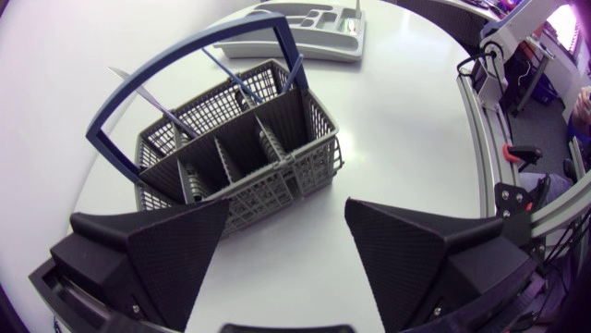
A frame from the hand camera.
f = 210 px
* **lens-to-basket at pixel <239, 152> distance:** 24.6 centimeters
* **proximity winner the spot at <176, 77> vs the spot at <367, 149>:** the spot at <367, 149>
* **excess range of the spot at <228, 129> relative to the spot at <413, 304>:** 17.3 centimeters
